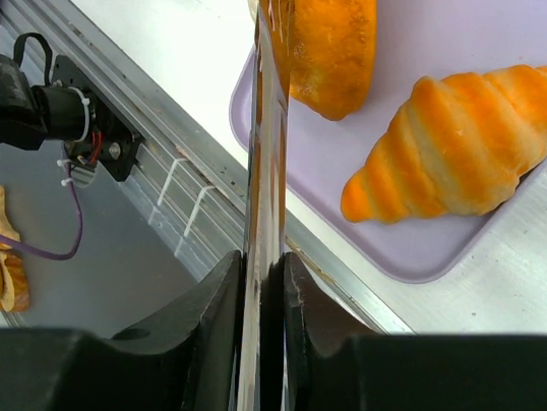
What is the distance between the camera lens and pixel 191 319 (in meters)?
0.082

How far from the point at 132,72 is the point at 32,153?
0.935ft

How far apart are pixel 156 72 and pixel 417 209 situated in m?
0.316

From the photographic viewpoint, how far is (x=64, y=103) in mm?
458

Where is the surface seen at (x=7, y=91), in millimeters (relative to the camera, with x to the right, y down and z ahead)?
(-261, -112, 394)

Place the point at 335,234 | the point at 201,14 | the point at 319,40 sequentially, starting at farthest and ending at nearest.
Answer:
the point at 201,14, the point at 335,234, the point at 319,40

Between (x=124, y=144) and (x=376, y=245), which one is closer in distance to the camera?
(x=376, y=245)

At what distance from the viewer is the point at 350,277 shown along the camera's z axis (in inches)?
12.37

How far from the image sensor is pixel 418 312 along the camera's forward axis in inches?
10.95

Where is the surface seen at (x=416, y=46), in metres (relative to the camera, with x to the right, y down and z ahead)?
(0.092, -0.103, 0.257)

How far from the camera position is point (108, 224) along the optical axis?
0.518 m

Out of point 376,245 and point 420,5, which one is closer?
point 420,5

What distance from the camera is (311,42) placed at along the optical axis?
20.9 centimetres

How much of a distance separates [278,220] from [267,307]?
0.113 feet

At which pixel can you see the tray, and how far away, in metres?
(462, 17), 0.239 metres

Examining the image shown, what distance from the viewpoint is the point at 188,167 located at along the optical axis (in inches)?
16.53

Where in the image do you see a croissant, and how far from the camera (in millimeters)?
(467, 139), 201 millimeters

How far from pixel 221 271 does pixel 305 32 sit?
0.143 metres

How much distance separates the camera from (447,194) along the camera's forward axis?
0.708 ft

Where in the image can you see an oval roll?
[330, 26]
